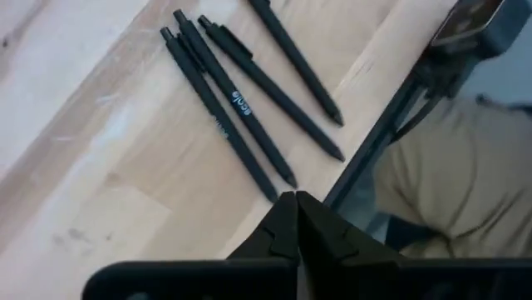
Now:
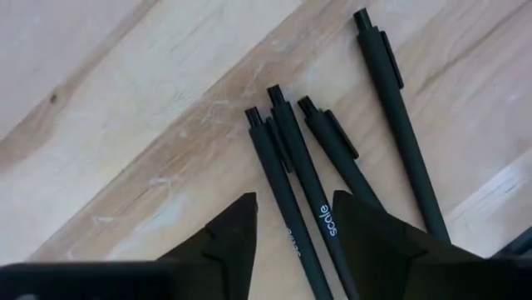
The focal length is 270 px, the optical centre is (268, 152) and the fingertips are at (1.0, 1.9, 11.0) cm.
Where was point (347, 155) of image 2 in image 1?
[245, 55]
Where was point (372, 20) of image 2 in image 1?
out of view
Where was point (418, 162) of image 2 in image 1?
[298, 56]
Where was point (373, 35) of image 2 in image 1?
out of view
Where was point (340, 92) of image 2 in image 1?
[228, 13]
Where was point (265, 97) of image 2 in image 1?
[173, 20]
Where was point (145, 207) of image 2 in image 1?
[96, 123]
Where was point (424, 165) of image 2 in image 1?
[303, 57]
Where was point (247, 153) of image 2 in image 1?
[170, 66]
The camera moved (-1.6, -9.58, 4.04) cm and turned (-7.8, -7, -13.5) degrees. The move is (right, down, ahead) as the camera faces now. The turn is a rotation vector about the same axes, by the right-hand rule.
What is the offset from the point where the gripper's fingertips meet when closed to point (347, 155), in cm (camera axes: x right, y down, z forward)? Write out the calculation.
Match in image 1: (245, 55)
Lens distortion: small
Without the rotation = (245, 55) rotated by (7.8, 7, 13.5) degrees = (307, 12)
Shift in y = 12 - 155 = -143 px
Pixels from centre = 12 - 152 = -140 px
Depth = (focal length * move down - pixels from centre * move ahead) / shift = (270 * (-9.58) - (-140) * 4.04) / (-143) = (-2586.6 - (-565.6)) / (-143) = -2021 / (-143) = 14.1 cm
Right of the camera = (x - centre x) * depth / focal length = (347 - 268) * 14.1 / 270 = 4.1 cm
Down from the camera = (y - centre y) * depth / focal length = (155 - 152) * 14.1 / 270 = 0.2 cm
From the fingertips = (right, down, depth) - fingertips = (4.1, 0.2, 14.1) - (1.0, 1.9, 11.0) = (3.1, -1.7, 3.1) cm
If I closed now, would that point be between the fingertips? no
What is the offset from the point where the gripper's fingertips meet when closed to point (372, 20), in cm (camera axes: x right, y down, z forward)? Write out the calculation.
Match in image 1: out of view, so can't triangulate
Depth ~ 13.1 cm
Right of the camera = (x - centre x) * depth / focal length = (372 - 268) * 13.1 / 270 = 5.0 cm
Down from the camera = (y - centre y) * depth / focal length = (20 - 152) * 13.1 / 270 = -6.4 cm
From the fingertips = (right, down, depth) - fingertips = (5.0, -6.4, 13.1) - (1.0, 1.9, 11.0) = (4.0, -8.3, 2.1) cm
If I closed now, would that point be between the fingertips? no
